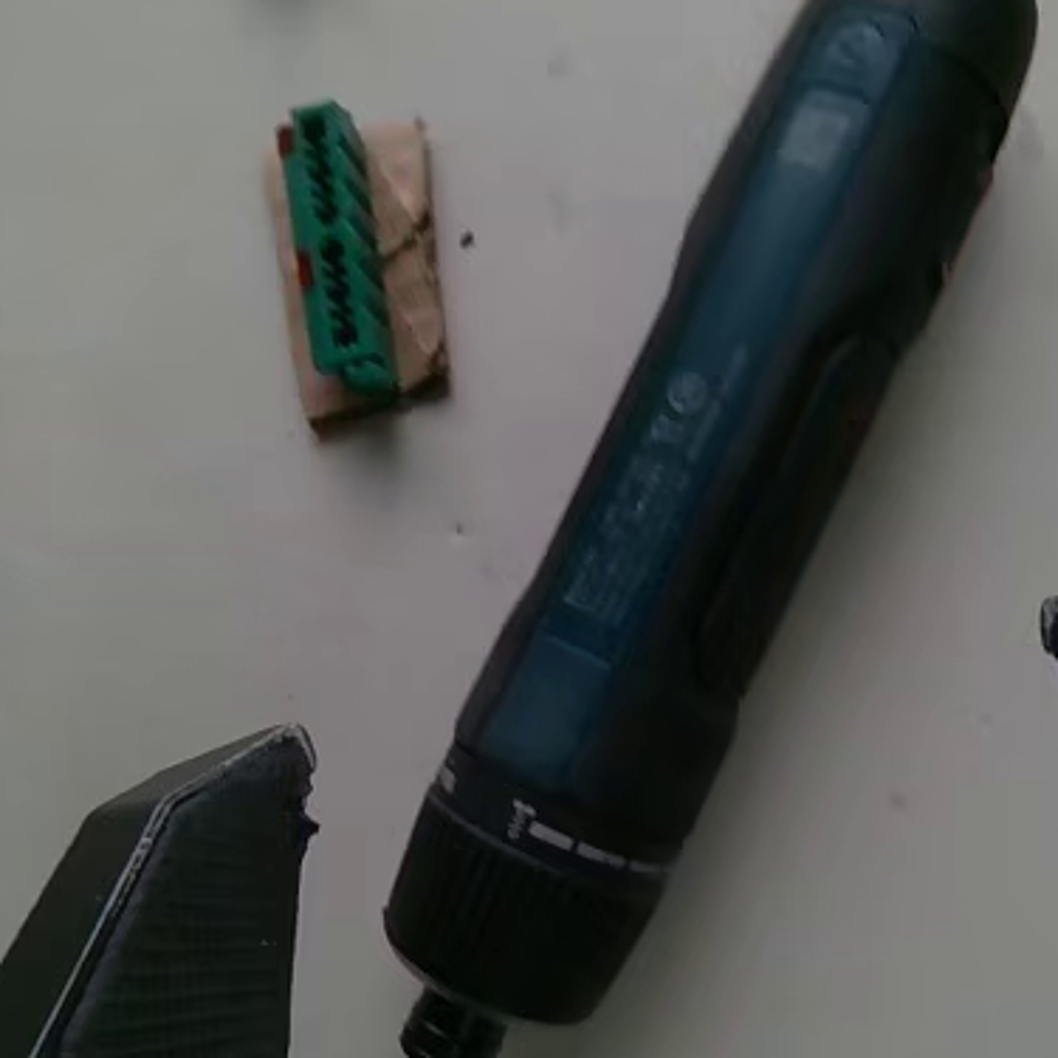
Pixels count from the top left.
Compare the small green terminal strip seen at (320, 145) with the electric screwdriver seen at (839, 201): which one is closer to the camera?
=> I'd say the electric screwdriver.
how big is the small green terminal strip seen at (320, 145) lengthwise
A rough figure will do.
=> Somewhere around 5 centimeters.
